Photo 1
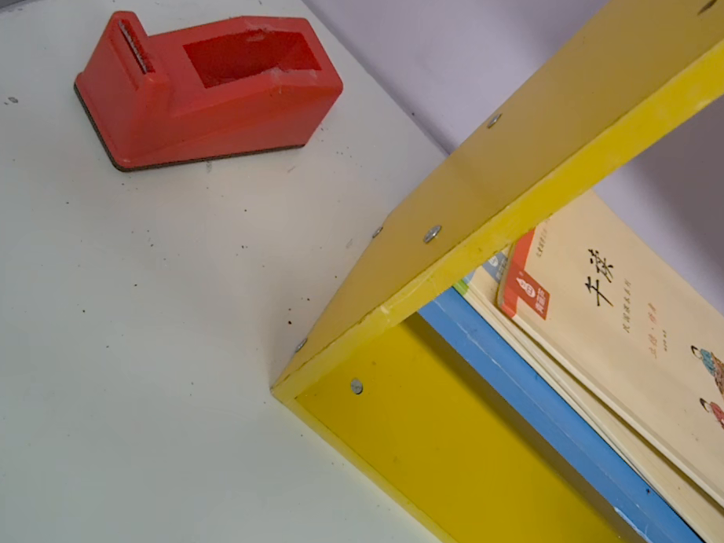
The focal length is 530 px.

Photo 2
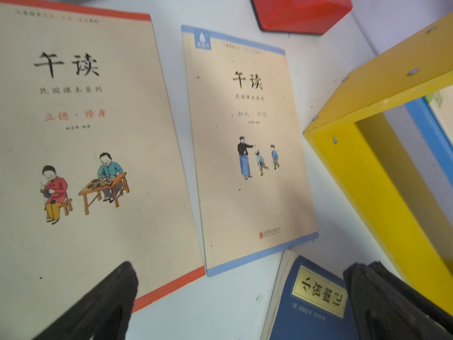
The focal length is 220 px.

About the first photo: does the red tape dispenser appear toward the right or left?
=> Left.
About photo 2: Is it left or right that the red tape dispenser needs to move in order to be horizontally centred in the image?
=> Left.
